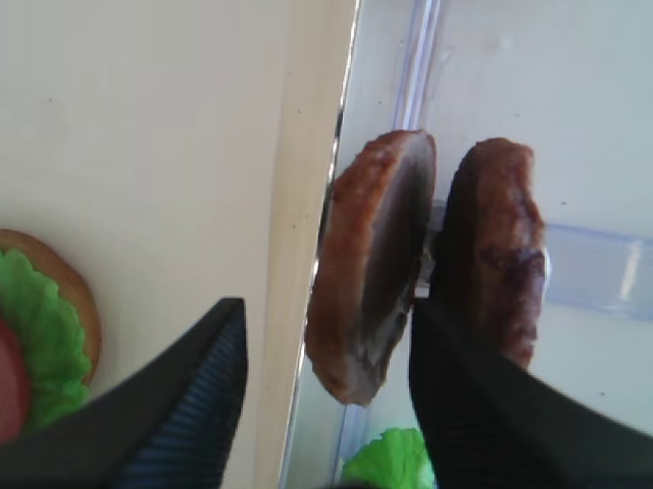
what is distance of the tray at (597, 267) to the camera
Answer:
I'd say 20.5 cm.
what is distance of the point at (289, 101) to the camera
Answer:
I'd say 20.5 cm.
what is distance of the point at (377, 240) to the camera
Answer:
I'd say 12.7 cm.
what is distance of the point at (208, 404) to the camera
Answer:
I'd say 8.8 cm.
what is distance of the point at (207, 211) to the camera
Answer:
I'd say 21.6 cm.
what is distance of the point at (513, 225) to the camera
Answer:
I'd say 11.8 cm.
